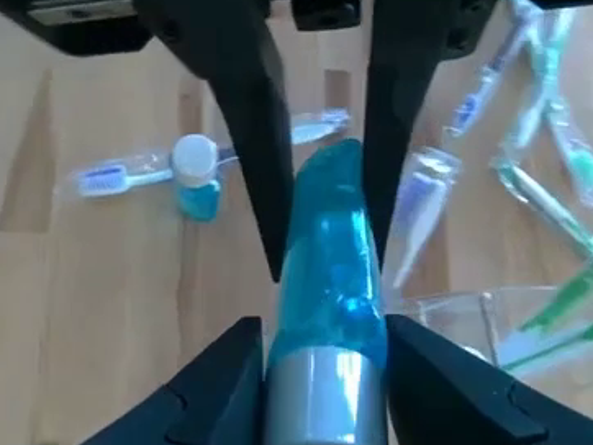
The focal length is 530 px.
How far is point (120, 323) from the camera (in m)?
0.33
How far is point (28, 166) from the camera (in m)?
0.34
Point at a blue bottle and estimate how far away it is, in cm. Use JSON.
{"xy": [194, 156], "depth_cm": 26.5}
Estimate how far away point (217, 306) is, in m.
0.34
